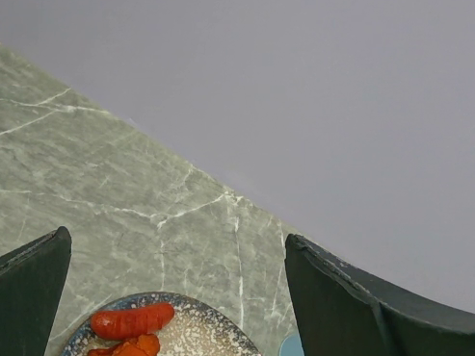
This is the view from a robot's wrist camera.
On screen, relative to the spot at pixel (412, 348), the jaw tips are higher.
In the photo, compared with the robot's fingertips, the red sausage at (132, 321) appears lower.
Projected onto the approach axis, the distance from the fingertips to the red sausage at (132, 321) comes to 5.6 centimeters.
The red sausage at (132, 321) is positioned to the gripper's left.
